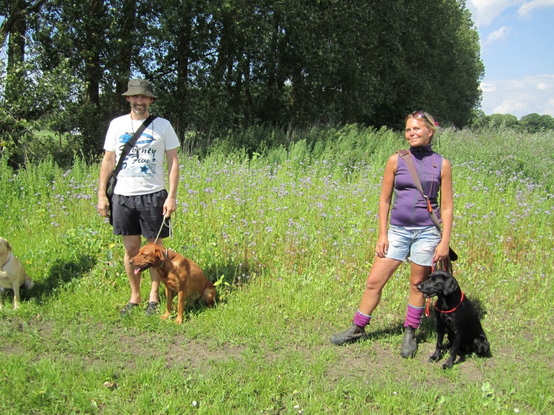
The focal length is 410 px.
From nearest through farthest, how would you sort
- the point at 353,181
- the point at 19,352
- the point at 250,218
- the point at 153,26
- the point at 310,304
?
the point at 19,352 → the point at 310,304 → the point at 250,218 → the point at 353,181 → the point at 153,26

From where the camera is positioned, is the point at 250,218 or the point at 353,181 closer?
the point at 250,218

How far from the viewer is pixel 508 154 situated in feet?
32.9

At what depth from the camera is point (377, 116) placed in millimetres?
26141

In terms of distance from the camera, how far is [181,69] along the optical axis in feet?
43.9

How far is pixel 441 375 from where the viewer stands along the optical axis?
344cm

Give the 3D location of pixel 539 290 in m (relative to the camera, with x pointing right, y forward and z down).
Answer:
(3.06, 4.82, 0.97)

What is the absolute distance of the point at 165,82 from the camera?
13.3 meters

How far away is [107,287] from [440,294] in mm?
3587

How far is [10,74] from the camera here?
29.7ft

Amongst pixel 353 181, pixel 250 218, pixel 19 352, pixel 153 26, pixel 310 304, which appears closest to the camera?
pixel 19 352

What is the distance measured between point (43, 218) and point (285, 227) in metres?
3.87

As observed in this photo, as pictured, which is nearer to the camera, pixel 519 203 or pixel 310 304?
pixel 310 304

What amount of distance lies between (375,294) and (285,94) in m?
14.2

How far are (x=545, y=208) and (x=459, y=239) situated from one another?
2448mm

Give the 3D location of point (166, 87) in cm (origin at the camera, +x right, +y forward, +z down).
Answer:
(-354, 1329, -385)

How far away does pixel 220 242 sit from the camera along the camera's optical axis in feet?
18.2

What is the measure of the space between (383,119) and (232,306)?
2407 centimetres

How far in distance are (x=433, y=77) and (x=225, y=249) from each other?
27573 mm

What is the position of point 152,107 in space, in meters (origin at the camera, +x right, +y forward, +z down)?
(-3.83, 12.76, -3.08)

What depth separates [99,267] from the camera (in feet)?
16.7

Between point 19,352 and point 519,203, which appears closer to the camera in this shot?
point 19,352

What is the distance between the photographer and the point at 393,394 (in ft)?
10.3
